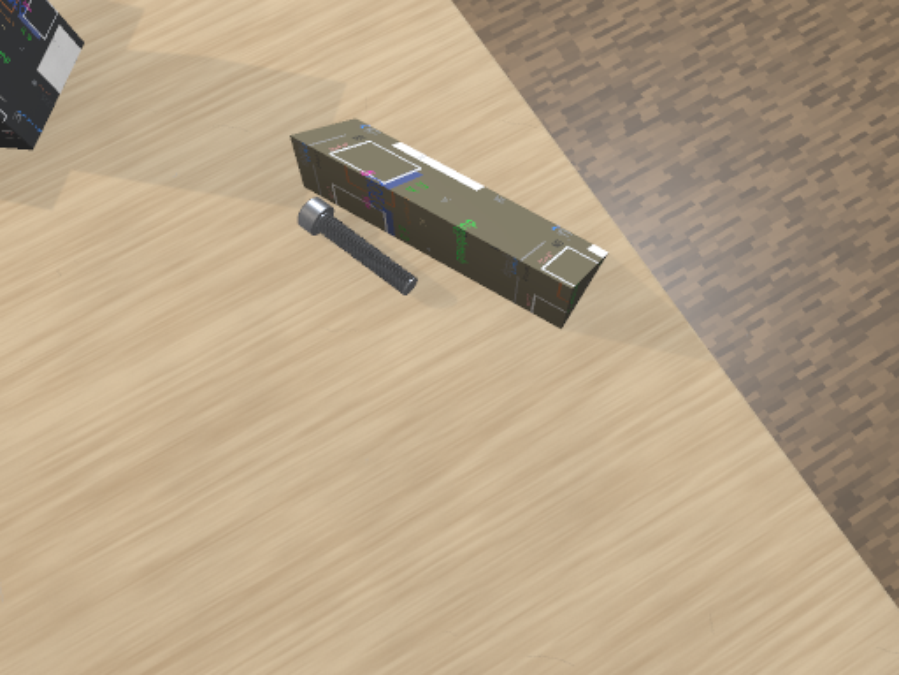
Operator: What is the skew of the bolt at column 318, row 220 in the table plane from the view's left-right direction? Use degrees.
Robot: 39
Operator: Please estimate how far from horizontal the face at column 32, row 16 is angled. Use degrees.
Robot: 74
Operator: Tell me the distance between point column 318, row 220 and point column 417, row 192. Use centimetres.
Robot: 5
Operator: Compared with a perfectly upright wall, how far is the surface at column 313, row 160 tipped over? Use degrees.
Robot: 0
